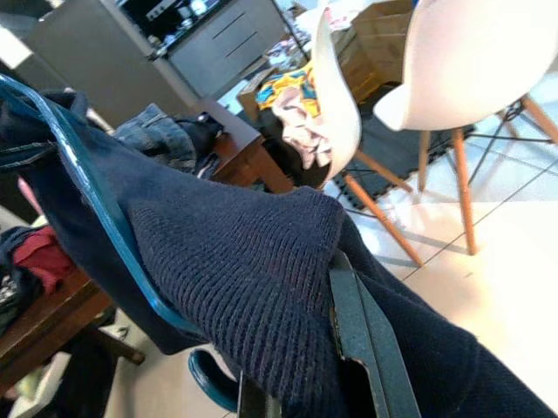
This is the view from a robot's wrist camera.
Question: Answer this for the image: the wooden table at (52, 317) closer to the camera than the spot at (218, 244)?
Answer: No.

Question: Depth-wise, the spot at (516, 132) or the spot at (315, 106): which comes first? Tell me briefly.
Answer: the spot at (315, 106)

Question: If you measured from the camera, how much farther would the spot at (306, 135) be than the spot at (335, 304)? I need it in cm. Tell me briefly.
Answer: 78.6 centimeters behind.

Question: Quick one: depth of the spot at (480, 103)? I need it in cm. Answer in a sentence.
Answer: It's 76.9 centimeters away.

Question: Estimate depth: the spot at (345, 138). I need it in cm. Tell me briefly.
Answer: 89.2 centimeters from the camera.

